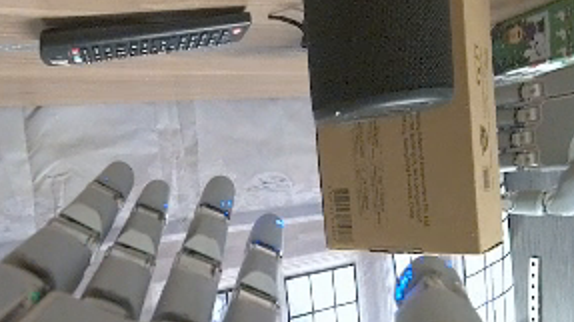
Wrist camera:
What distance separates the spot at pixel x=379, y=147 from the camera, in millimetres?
It's roughly 435 mm from the lens.
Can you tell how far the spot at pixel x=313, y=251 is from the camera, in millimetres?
I'd say 843 mm.
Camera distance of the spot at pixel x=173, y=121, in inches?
It's 28.2 in away.
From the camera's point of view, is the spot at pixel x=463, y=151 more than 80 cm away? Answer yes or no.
No.
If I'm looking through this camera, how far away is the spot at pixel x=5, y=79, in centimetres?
Roughly 45.1 cm from the viewpoint.
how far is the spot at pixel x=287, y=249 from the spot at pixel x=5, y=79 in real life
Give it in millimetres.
It comes to 526 mm.
